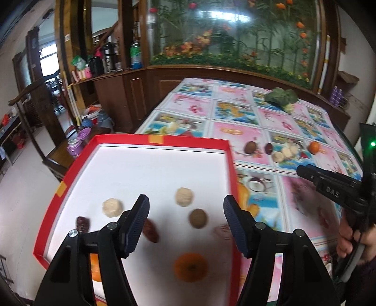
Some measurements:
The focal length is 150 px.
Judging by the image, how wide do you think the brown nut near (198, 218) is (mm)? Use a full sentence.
From the image, the width of the brown nut near (198, 218) is estimated at 21 mm.

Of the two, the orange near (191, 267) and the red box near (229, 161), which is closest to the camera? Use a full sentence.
Between the orange near (191, 267) and the red box near (229, 161), the one more in the foreground is the orange.

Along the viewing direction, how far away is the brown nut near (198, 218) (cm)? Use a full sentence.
The camera is separated from the brown nut near (198, 218) by 14.8 cm.

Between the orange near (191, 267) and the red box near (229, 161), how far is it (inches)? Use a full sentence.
The real-world distance between the red box near (229, 161) and the orange near (191, 267) is approximately 6.1 in.

